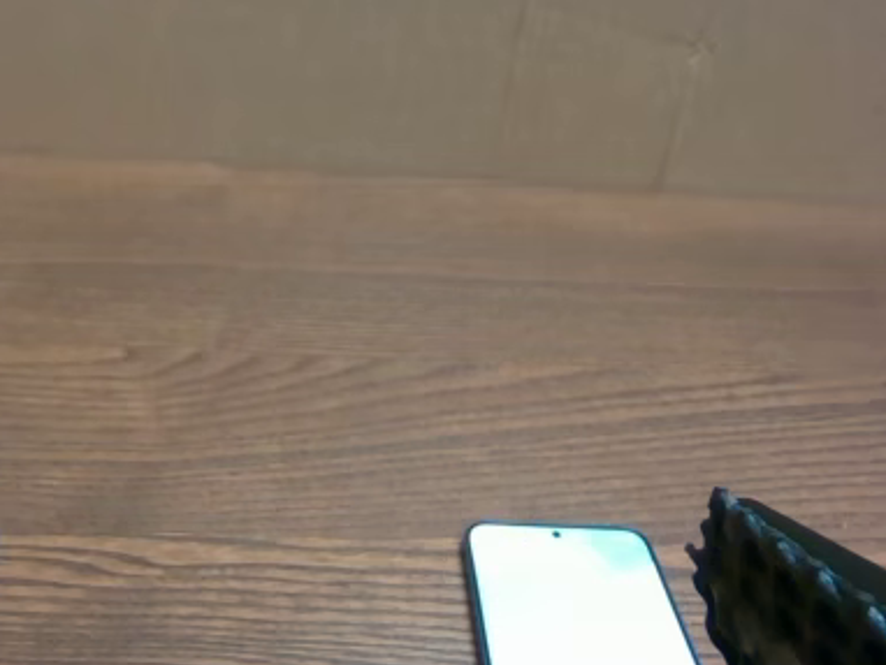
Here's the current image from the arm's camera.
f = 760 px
Checking alignment with the phone: does the arm go left or right?

Easy: right.

Determine the axial distance between the fingertips and the phone. Use cm. Round it.

12 centimetres in the pointing direction.

